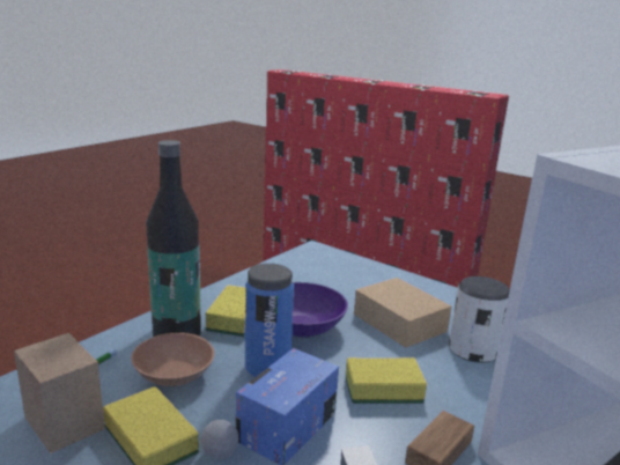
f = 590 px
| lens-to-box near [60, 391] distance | 24.9 inches. |
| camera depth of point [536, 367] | 26.1 inches. |
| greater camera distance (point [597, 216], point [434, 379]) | Point [434, 379]. |
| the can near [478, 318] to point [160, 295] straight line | 18.1 inches. |
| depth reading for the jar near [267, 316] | 30.1 inches. |
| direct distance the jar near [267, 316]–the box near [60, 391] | 10.5 inches. |
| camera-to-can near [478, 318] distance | 33.5 inches. |
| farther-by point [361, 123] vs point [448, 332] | 36.3 inches. |
